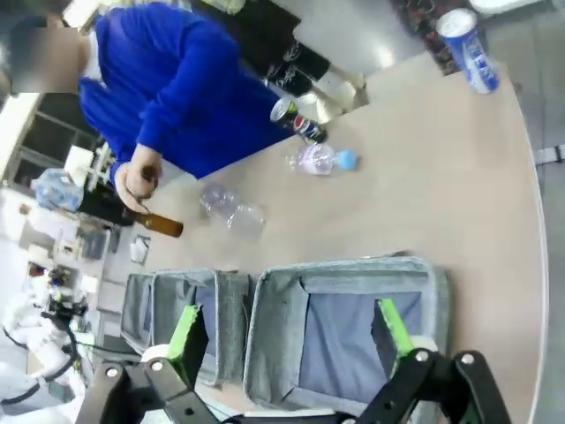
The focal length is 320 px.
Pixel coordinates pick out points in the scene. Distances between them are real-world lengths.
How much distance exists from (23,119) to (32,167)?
0.911 meters

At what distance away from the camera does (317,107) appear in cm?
205.2

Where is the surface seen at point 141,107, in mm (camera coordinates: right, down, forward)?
(-376, -300, 756)

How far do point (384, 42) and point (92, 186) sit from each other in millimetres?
4264

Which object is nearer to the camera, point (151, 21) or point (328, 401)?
point (328, 401)

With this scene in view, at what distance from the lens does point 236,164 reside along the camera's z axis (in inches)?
33.11

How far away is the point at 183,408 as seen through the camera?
0.261ft

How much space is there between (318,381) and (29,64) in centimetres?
93.3

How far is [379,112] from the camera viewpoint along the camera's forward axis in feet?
1.745

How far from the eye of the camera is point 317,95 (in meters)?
1.893

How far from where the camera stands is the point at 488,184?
357mm

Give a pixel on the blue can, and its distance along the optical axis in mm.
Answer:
(465,40), 309 mm

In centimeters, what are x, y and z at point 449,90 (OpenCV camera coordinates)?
(26.9, -20.8, 43.3)

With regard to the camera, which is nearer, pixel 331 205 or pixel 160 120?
pixel 331 205

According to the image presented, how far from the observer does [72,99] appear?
4858 millimetres

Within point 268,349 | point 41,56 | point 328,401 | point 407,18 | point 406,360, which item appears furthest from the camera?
point 407,18

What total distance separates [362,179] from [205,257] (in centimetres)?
47.9

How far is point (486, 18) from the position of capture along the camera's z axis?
1219 millimetres

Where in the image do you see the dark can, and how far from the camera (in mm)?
[299,120], 569 mm
